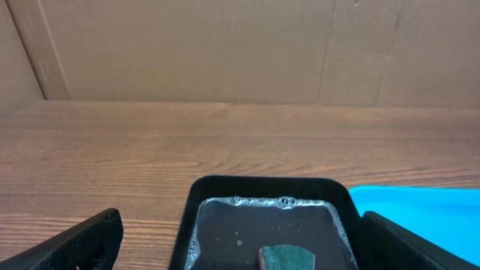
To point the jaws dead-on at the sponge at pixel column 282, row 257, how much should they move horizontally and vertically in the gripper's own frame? right 0.039 metres, down 0.130 metres
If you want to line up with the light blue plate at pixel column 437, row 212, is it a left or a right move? right
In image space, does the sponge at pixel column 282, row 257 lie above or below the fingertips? below
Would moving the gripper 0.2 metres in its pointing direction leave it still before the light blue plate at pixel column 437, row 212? no
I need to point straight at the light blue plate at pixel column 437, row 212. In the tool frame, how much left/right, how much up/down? right 0.250 metres, down 0.151 metres
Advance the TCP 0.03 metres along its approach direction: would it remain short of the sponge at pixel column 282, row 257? yes
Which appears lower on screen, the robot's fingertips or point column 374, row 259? point column 374, row 259
